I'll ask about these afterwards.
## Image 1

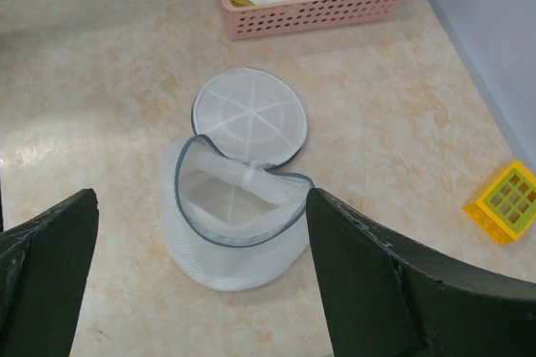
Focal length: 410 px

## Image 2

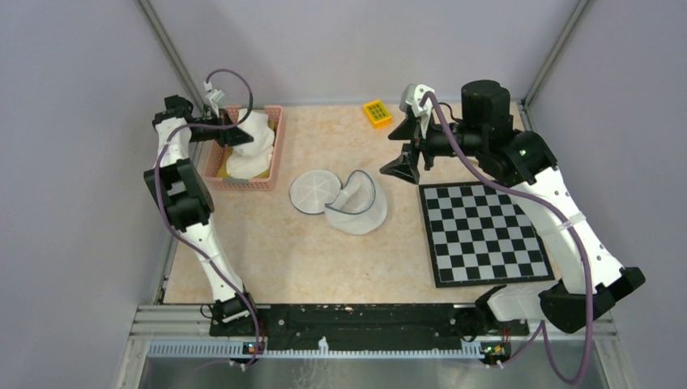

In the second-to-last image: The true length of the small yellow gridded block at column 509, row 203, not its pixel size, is 0.102m.
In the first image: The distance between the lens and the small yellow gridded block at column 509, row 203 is 0.527m.
